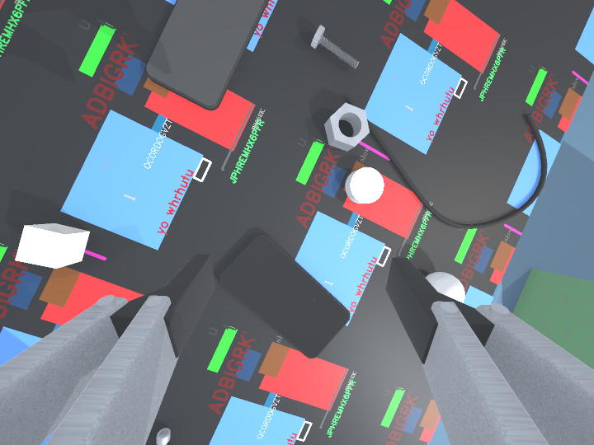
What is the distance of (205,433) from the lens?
25.1 cm

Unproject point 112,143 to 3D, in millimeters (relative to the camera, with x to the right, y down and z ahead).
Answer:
(-173, -74, 222)

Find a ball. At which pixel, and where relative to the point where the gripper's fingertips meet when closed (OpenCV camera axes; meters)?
(447, 285), offset (0.158, 0.044, 0.143)

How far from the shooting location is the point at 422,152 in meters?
0.277

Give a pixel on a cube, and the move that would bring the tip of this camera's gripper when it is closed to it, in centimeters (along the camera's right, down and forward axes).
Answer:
(52, 245), offset (-20.1, -0.4, 8.6)

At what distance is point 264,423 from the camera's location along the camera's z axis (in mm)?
262

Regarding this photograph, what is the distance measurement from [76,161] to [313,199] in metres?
0.227

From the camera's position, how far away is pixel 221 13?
22.4cm

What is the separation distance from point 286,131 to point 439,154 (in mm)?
184

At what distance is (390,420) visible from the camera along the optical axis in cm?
29.0

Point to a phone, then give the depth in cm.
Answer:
(285, 296), 25.0 cm

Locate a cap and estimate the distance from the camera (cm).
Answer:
[364,185], 25.1 cm

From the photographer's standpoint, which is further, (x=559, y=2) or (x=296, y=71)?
(x=559, y=2)

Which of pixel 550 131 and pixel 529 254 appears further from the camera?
pixel 529 254

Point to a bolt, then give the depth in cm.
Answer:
(332,48), 24.0 cm

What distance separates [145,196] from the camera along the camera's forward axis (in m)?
0.229

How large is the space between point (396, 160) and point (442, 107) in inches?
3.52

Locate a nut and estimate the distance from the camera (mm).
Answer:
(355, 123), 251 mm

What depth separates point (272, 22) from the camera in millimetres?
240

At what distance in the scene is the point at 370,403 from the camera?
11.16 inches

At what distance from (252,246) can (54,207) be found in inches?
7.19

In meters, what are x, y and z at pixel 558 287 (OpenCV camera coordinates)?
(1.129, 0.279, 1.019)

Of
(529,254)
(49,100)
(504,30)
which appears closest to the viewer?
(49,100)
